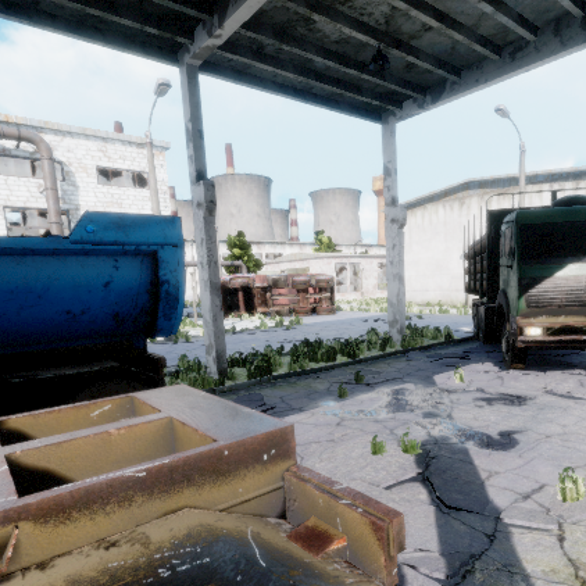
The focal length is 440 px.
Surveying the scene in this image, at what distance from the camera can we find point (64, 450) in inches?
84.7

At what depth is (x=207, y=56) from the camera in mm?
11308

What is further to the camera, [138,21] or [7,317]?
[138,21]

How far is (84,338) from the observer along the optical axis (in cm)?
619

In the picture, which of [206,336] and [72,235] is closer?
[72,235]

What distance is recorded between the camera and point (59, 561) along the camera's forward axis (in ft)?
4.98

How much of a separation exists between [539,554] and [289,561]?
2970 mm

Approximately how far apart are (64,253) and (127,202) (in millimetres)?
24678

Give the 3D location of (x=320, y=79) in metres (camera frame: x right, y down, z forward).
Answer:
(0.87, -5.80, 13.13)

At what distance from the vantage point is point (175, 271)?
622 cm

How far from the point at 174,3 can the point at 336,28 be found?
342cm

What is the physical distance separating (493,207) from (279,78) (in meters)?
21.5

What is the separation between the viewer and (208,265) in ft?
37.8

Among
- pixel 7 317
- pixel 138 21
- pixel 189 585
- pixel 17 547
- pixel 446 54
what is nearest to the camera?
pixel 189 585

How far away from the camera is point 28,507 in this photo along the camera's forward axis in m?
1.51

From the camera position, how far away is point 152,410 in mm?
2694

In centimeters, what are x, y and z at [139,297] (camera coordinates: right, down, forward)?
(-196, 11, 616)

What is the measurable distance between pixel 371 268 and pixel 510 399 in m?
42.7

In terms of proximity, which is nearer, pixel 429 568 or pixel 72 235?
pixel 429 568

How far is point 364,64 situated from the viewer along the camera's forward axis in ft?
41.8

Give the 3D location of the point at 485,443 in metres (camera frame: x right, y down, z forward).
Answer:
(2.69, 2.11, 5.71)

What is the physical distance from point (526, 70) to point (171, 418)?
1324 centimetres

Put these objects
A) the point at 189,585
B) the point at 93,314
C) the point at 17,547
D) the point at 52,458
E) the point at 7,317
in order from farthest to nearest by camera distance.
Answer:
the point at 93,314
the point at 7,317
the point at 52,458
the point at 17,547
the point at 189,585
